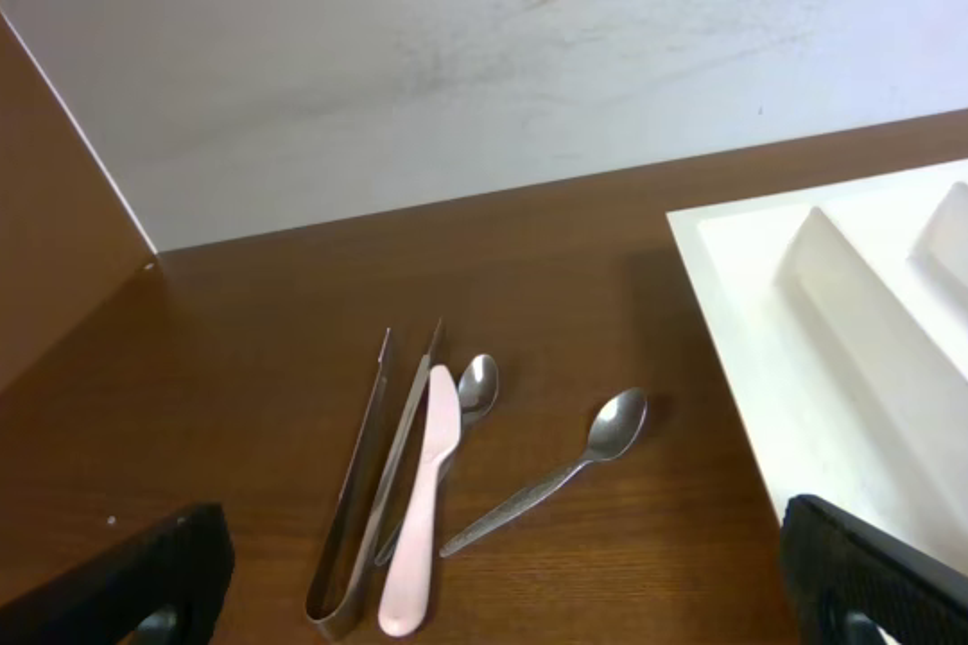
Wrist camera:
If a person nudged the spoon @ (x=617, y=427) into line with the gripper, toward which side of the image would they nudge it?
Left.

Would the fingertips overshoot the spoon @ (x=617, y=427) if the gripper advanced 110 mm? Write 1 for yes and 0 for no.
0

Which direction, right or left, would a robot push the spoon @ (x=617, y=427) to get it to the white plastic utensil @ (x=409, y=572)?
Left.

